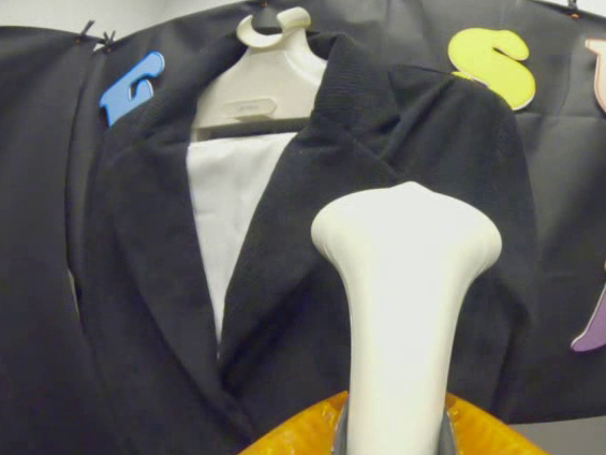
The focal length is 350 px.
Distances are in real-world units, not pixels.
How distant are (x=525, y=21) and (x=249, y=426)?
37.43 inches

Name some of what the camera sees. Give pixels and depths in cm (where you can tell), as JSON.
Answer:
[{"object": "white panel", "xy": [232, 199], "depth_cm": 24.4}, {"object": "steamer", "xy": [400, 349], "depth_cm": 10.9}, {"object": "pale hanger", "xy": [266, 75]}, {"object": "jacket", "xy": [152, 296], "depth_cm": 23.5}]

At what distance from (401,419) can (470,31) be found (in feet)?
2.683

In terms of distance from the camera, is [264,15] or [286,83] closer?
[286,83]

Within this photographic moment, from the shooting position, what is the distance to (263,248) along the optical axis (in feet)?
0.718

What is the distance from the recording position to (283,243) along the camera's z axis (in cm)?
21.6

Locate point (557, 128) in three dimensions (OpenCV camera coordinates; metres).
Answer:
(0.485, -0.249, 0.527)

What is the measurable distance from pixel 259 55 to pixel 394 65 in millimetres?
118

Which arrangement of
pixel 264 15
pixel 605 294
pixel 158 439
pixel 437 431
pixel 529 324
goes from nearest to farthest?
pixel 437 431 → pixel 529 324 → pixel 158 439 → pixel 605 294 → pixel 264 15

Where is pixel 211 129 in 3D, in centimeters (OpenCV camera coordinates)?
(-8.1, -9.3, 27.3)

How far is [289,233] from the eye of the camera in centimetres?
21.6

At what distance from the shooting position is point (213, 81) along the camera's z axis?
28.2 cm

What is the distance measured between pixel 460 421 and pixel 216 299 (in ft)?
0.619

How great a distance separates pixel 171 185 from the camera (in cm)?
24.9

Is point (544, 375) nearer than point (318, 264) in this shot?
No

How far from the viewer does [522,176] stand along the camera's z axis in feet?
0.659

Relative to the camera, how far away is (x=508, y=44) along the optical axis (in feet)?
1.814

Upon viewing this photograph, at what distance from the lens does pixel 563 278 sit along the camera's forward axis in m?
0.535
